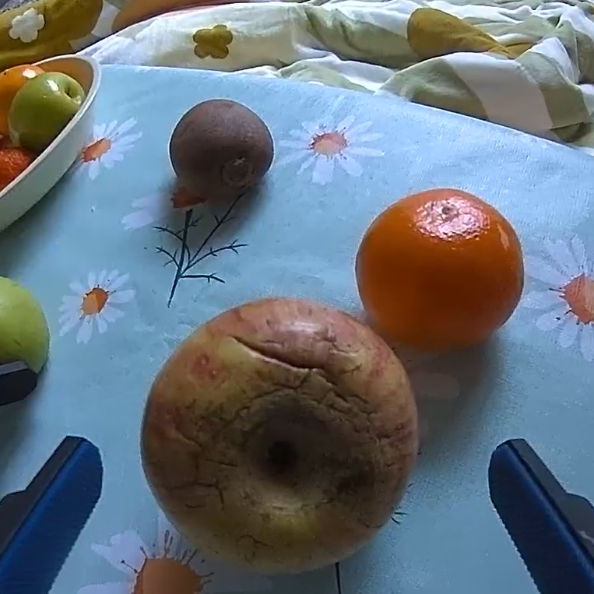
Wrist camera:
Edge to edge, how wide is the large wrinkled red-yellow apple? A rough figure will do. 0.06 m.
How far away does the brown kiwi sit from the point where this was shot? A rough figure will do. 0.20 m.
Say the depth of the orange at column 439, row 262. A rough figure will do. 0.14 m.
